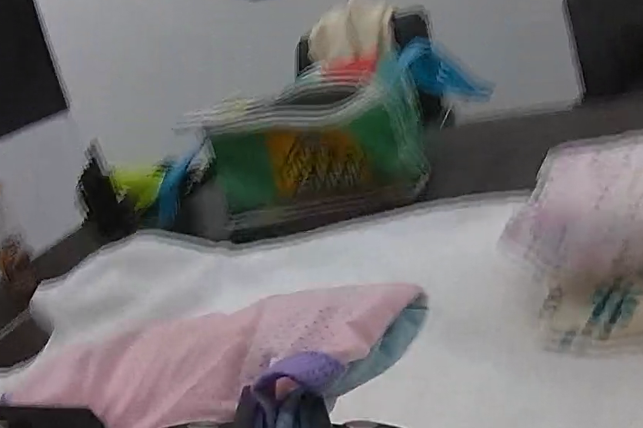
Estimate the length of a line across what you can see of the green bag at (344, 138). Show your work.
Actual size ≈ 28.8 cm
Endpoints: (215, 166), (421, 123)
Size in pixels = √((421 - 215)² + (166 - 123)²) = 210 px
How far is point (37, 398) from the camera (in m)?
0.205
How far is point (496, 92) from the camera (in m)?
2.385
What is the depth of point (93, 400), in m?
0.196
